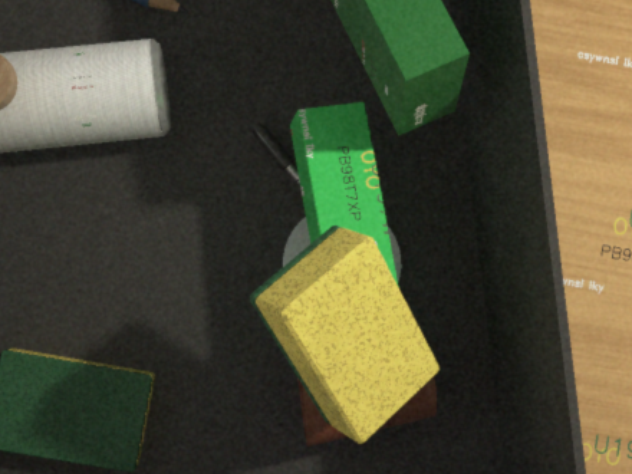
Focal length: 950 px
Looking at the sponge located at (346,331) and the can located at (82,96), the camera sits closer to the sponge.
The depth of the spot at pixel (453,132) is twenty-seven inches.
The spot at pixel (487,118) appears at a camera distance of twenty-five inches.
